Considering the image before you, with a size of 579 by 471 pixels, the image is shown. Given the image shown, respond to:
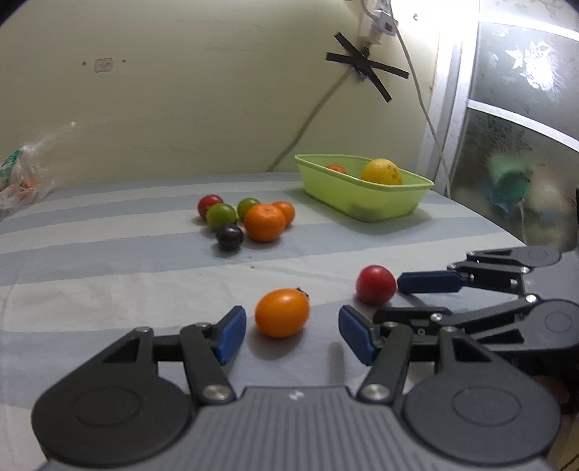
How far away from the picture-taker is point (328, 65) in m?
0.458

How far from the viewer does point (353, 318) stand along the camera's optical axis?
5.11 inches

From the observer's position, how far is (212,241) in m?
0.252

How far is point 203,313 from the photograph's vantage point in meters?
0.173

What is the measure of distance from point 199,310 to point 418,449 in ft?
0.533

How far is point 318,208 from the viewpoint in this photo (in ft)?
1.190

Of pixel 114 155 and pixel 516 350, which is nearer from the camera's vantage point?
pixel 516 350

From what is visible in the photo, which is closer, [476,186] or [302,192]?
[302,192]

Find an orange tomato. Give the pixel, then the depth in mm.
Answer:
[282,312], 152 mm

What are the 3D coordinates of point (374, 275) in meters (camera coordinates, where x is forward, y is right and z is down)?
(0.190, 0.057, 0.019)

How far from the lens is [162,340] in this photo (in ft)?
0.292

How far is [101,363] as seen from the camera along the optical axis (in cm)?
6.1

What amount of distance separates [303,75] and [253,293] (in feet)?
1.492

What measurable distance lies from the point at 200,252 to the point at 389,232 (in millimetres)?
221

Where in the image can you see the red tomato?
[375, 284]

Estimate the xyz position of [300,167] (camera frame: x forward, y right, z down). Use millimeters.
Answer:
(384, 7, -120)

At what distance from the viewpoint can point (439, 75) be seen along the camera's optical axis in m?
0.547

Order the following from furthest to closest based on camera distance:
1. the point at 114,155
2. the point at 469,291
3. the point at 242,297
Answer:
the point at 114,155
the point at 469,291
the point at 242,297

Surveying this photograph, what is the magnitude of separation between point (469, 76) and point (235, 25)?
0.594m
